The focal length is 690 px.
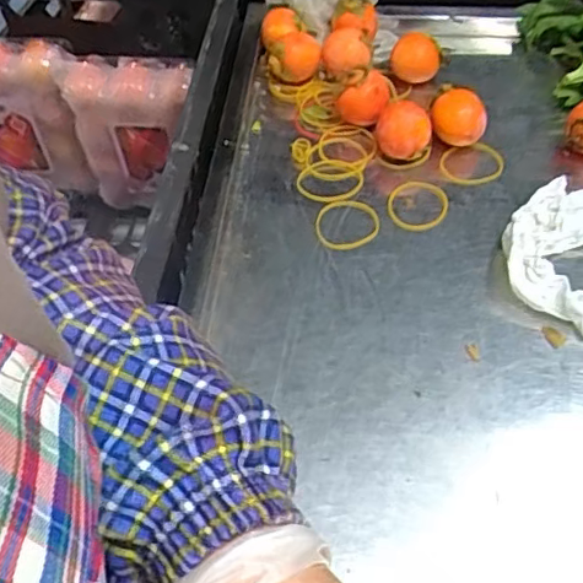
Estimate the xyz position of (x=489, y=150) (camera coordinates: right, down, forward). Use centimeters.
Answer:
(16.2, -11.6, 55.9)

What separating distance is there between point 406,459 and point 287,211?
211 millimetres

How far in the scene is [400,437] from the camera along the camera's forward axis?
40.5cm

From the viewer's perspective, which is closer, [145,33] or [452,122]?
[452,122]

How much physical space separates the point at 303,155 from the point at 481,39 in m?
0.249

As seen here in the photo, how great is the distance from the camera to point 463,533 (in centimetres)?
36.9

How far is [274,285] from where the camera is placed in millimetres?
472

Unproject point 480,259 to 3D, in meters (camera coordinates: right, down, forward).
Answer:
(0.134, -0.023, 0.483)

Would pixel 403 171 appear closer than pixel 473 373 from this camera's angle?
No

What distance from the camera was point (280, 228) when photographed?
50.5 cm

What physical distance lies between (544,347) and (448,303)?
6.7 cm

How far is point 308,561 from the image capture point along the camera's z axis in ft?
0.706

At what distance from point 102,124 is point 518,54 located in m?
0.405

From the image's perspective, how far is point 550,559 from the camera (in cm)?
35.7

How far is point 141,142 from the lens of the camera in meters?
0.677

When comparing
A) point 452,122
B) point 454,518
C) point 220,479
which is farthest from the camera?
point 452,122

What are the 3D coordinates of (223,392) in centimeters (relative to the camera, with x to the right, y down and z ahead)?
(-2.4, 3.5, 23.9)

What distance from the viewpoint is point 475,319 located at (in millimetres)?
456

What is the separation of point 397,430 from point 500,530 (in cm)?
7.9

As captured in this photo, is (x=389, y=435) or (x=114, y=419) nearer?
(x=114, y=419)

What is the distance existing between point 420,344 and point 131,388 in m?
0.240

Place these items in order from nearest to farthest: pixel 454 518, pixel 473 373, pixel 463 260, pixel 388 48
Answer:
pixel 454 518 → pixel 473 373 → pixel 463 260 → pixel 388 48

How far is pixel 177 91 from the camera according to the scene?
0.633 m
